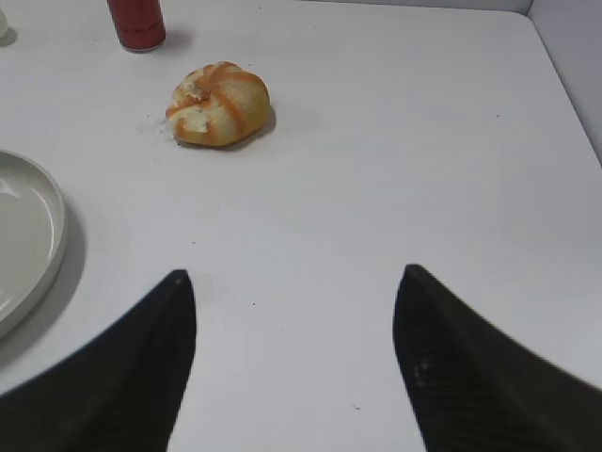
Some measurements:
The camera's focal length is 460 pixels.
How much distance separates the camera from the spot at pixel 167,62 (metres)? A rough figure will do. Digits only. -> 0.57
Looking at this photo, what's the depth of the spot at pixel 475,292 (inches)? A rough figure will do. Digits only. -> 14
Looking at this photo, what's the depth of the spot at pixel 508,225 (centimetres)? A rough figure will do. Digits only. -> 39
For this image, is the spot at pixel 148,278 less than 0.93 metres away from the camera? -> Yes.
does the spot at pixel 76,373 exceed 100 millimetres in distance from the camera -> No.
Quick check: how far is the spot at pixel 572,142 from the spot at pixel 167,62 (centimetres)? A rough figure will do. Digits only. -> 46
